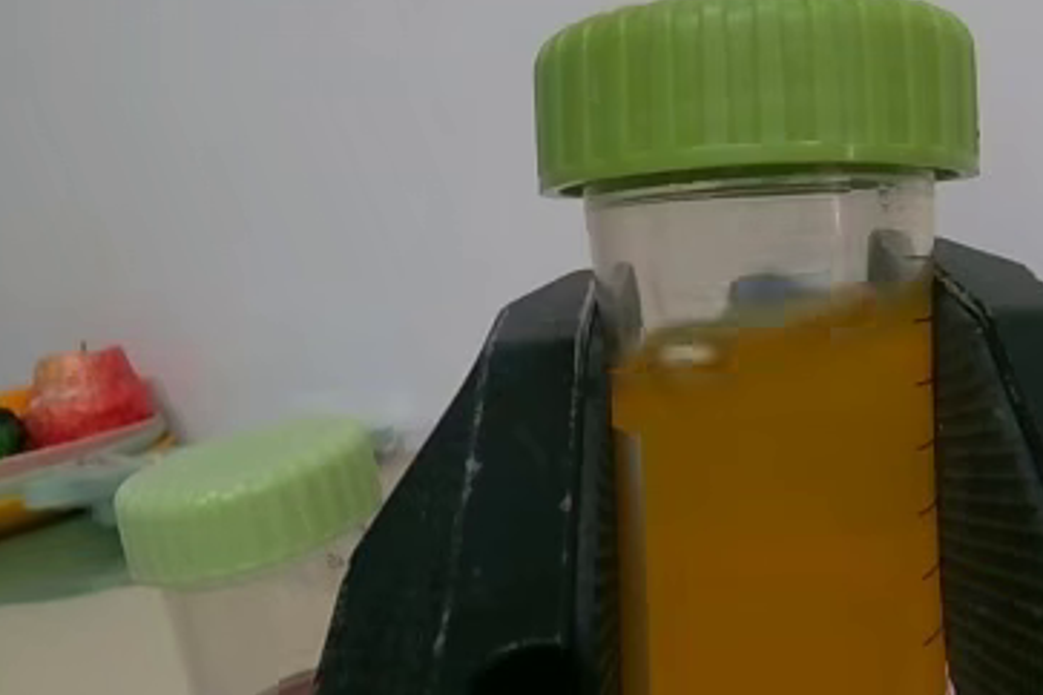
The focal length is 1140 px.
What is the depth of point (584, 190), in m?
0.083
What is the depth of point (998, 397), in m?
0.073
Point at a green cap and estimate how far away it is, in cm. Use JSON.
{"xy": [725, 78], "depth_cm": 7.3}
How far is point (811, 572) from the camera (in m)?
0.077
